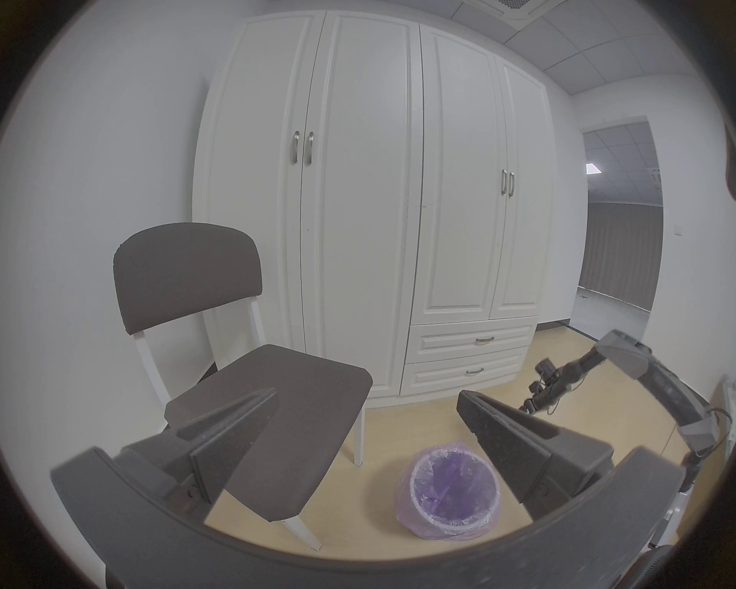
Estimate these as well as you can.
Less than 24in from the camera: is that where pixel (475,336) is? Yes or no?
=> no
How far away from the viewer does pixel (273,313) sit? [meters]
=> Somewhere near 0.665m.
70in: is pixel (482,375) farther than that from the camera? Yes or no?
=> no
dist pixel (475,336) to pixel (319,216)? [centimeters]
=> 81.9cm or so.
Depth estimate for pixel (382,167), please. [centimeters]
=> Approximately 58.3cm.
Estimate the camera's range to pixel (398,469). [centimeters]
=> It's 57.2cm away.
